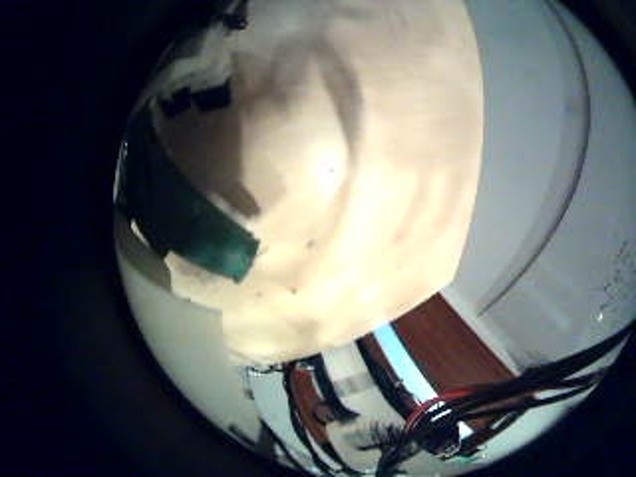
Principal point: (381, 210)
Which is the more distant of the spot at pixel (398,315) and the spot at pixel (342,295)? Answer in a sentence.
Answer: Of the spot at pixel (398,315) and the spot at pixel (342,295), the camera is farther from the spot at pixel (398,315).
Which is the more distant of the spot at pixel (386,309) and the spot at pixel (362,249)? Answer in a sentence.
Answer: Of the spot at pixel (386,309) and the spot at pixel (362,249), the camera is farther from the spot at pixel (386,309).
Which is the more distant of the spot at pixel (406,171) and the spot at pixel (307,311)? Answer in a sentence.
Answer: Of the spot at pixel (406,171) and the spot at pixel (307,311), the camera is farther from the spot at pixel (307,311).
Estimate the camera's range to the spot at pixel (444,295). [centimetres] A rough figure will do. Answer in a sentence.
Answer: Seen from the camera, the spot at pixel (444,295) lies at a depth of 132 centimeters.
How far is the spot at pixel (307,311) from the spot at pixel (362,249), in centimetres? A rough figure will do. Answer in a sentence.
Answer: The spot at pixel (362,249) lies at a distance from the spot at pixel (307,311) of about 11 centimeters.
